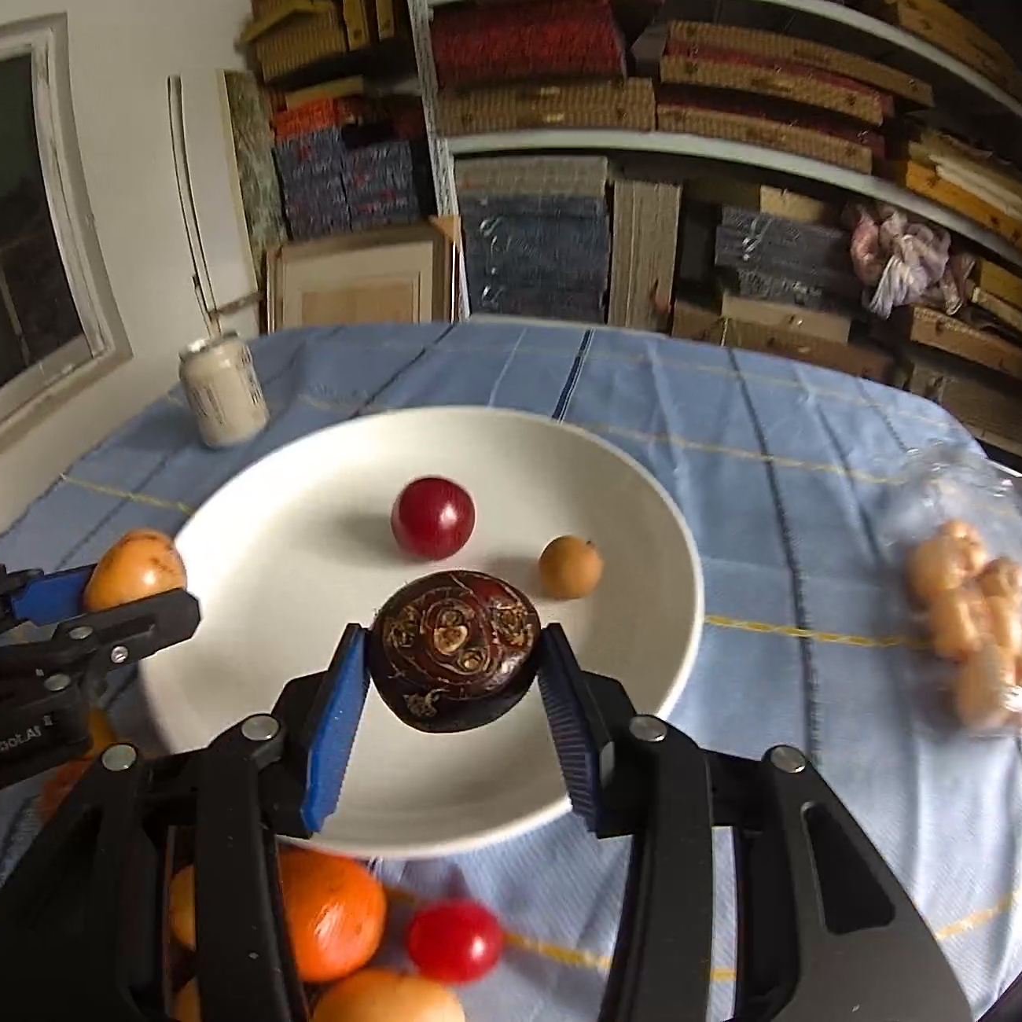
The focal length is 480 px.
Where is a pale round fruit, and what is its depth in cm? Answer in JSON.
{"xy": [570, 565], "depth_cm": 20.4}
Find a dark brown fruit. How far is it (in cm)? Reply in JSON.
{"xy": [452, 640], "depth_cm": 10.8}
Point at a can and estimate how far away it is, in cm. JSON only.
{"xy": [216, 367], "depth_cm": 34.3}
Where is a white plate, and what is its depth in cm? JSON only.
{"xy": [291, 555], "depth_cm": 26.1}
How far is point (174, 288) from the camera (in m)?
1.131
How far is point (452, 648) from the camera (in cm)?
10.7
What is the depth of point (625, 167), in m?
0.925
